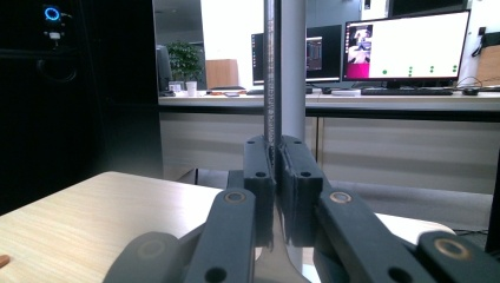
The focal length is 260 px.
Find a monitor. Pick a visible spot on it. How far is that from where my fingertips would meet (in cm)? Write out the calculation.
Where the fingertips would meet: pixel (269, 155), depth ≈ 11.2 cm
Monitor: pixel (400, 50), depth ≈ 143.4 cm
Forward = object depth − fingertip depth = 143.4 − 11.2 = 132.2 cm
Right of the fingertips ≈ 84.1 cm
Down from the fingertips ≈ -51.8 cm
Total distance = √(forward² + right² + down²) = √(132.2² + 84.1² + (-51.8)²) = 165.0 cm
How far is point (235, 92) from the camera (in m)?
1.836
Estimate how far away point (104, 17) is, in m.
1.350
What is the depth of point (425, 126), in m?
1.289
